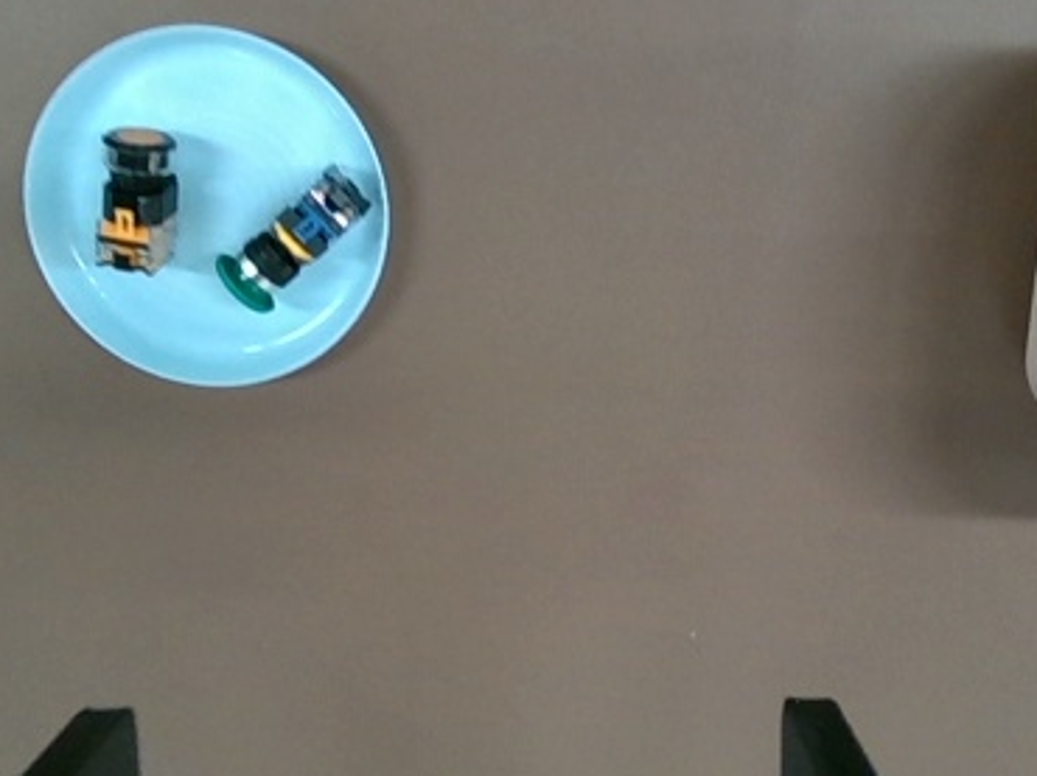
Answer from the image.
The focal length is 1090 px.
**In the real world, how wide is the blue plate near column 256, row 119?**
About 18.6 cm.

